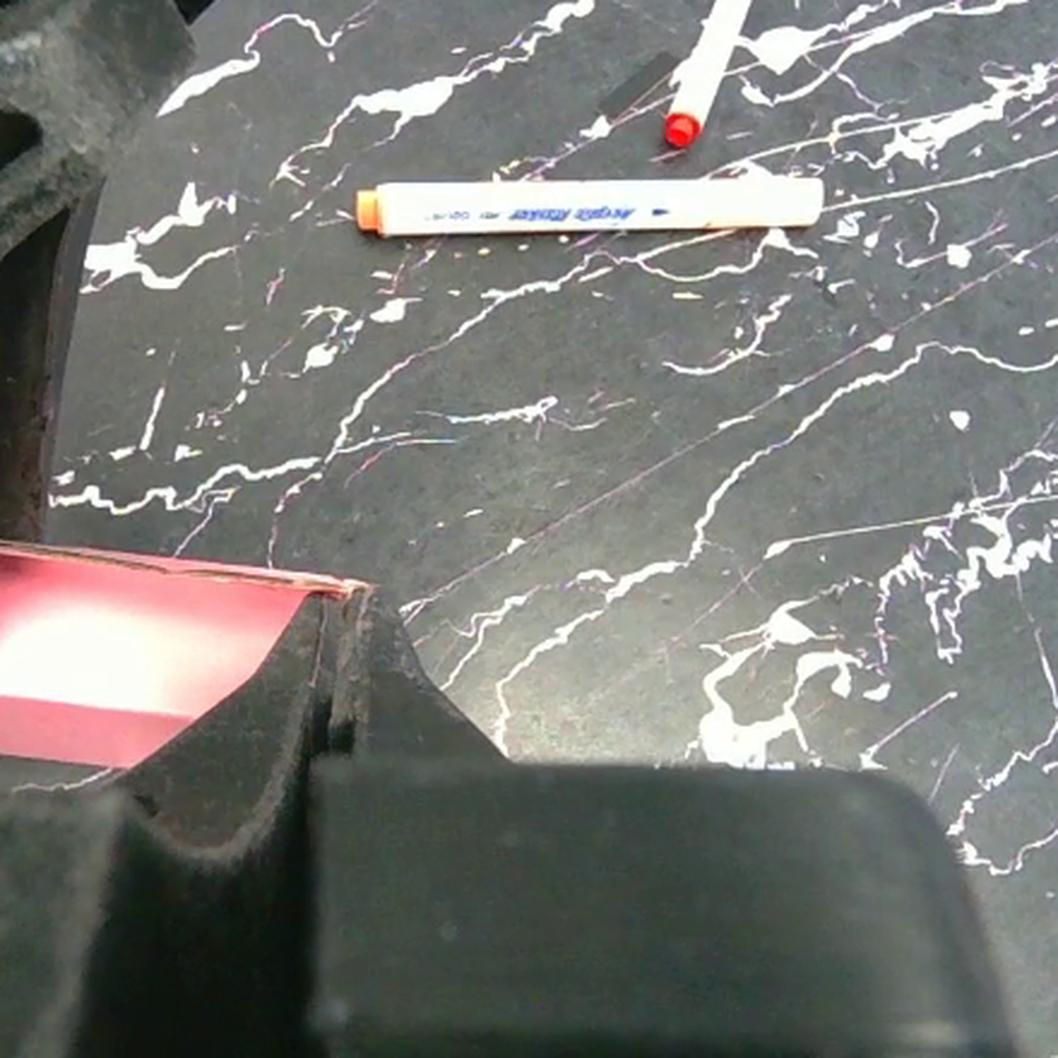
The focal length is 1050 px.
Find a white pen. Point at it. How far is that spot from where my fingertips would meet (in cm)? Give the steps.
Where the fingertips would meet: pixel (343, 615), depth: about 14.9 cm
White pen: pixel (746, 203), depth: about 27.3 cm
Ahead = object depth - fingertip depth = 27.3 - 14.9 = 12.4 cm
Right of the fingertips: about 9.9 cm
Down from the fingertips: about -9.3 cm
Total distance = sqrt(ahead^2 + right^2 + down^2) = sqrt(12.4^2 + 9.9^2 + (-9.3)^2) = 18.4 cm
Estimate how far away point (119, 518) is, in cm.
25.0
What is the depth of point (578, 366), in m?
0.265
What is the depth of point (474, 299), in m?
0.271
